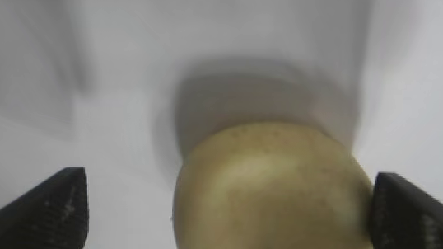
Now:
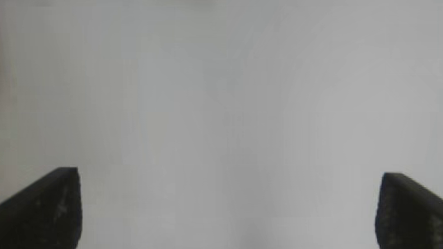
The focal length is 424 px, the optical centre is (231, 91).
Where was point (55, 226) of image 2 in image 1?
on the gripper
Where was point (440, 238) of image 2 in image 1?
on the gripper
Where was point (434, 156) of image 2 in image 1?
out of view
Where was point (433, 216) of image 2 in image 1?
on the gripper
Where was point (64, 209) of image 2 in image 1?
on the gripper
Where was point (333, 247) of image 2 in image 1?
out of view
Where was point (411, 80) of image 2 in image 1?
out of view
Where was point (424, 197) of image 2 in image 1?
on the gripper
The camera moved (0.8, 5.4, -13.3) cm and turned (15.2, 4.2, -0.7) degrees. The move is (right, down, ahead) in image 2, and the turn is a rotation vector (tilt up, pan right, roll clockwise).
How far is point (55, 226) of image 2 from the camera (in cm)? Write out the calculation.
Same point in image 1: it moves with the camera, so can't triangulate
Depth by eye ≈ 10.5 cm
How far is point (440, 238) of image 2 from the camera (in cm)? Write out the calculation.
Same point in image 1: it moves with the camera, so can't triangulate
Depth by eye ≈ 9.3 cm
